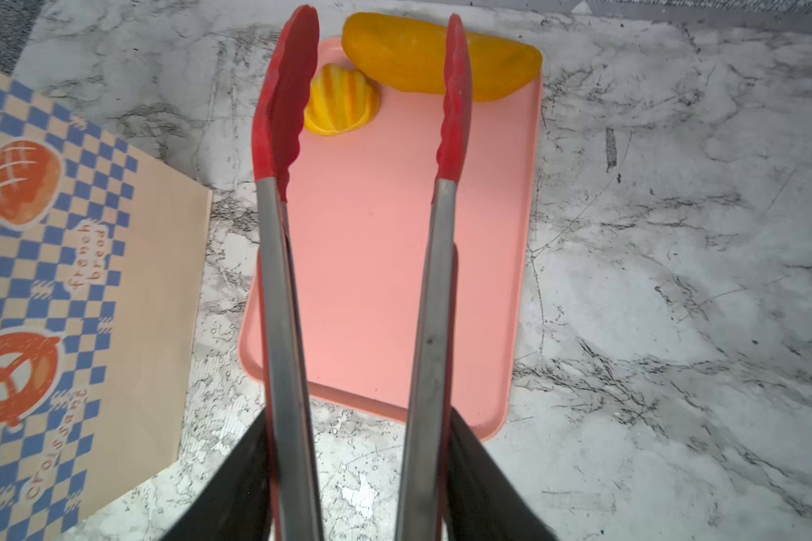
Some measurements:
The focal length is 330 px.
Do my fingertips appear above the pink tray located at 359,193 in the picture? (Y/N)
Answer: N
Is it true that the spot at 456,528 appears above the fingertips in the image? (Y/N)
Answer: N
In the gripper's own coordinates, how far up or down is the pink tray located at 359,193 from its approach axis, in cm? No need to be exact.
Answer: 3 down
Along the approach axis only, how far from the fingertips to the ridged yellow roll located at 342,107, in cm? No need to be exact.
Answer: 31
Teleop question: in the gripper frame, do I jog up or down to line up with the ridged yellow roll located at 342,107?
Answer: up
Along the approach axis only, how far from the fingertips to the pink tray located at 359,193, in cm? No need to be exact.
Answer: 28
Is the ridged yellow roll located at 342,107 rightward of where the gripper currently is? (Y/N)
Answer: N
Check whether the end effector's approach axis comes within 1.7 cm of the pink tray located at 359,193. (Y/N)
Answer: N
